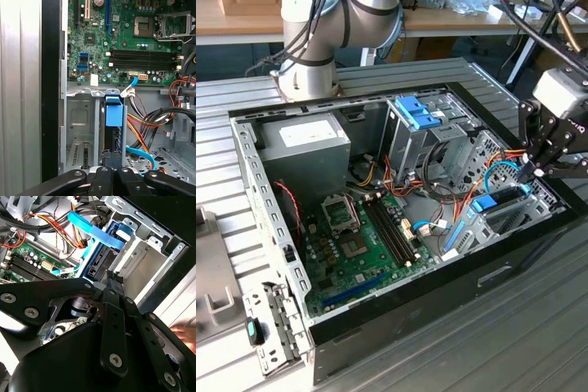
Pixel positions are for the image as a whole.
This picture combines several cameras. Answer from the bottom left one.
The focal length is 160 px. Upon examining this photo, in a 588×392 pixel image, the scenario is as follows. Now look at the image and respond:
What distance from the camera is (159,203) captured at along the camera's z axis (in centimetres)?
14.8

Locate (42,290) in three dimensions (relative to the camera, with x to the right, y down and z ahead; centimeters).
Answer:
(-3.0, -0.2, 8.9)

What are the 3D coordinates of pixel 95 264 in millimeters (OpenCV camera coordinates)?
(-3, -36, 200)

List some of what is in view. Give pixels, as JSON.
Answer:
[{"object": "blue flat cable", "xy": [92, 226]}]

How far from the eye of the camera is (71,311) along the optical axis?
0.360 feet

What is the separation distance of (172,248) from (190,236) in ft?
0.065

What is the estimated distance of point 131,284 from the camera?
31.4cm

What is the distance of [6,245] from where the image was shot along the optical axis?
0.299 meters

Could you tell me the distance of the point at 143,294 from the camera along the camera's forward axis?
0.197m

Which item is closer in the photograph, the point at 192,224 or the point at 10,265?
the point at 192,224

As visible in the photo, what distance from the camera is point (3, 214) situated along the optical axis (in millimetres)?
230

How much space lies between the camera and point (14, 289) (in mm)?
80

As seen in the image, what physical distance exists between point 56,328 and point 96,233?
1.073 feet

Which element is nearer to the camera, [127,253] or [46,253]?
[127,253]

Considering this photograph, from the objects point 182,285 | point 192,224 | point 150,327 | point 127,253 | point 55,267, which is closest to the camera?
point 150,327

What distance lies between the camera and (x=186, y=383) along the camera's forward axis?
0.274 feet

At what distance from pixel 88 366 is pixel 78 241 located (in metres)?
0.242

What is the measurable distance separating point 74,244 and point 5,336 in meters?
0.230
